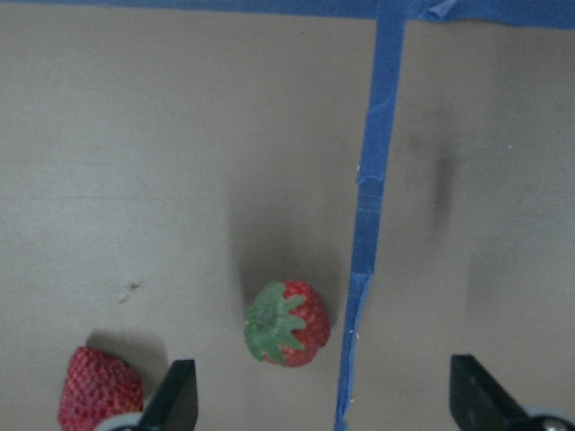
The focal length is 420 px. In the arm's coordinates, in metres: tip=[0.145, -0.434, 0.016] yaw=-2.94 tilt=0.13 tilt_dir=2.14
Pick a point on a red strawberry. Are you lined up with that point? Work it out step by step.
Red strawberry: at (286, 331)
Spot straight below the gripper: (315, 339)
Offset right in the picture ≈ -0.013 m
Offset up in the picture ≈ 0.020 m
Picture right, in the arm's axes = (cos(yaw), sin(yaw)) = (cos(-2.94), sin(-2.94)) = (-0.980, -0.200)
Picture up, in the arm's axes = (-sin(yaw), cos(yaw)) = (0.200, -0.980)
Move = offset right × picture right + offset up × picture up = -0.013 × (-0.980, -0.200) + 0.020 × (0.200, -0.980) = (0.017, -0.017) m
Target = tip + move = (0.145, -0.434) + (0.017, -0.017) = (0.162, -0.451) m
Length of the move = √(0.017² + (-0.017)²) = 0.024 m
Lined up (within 0.02 m)? 0.024 ≥ 0.02, so no
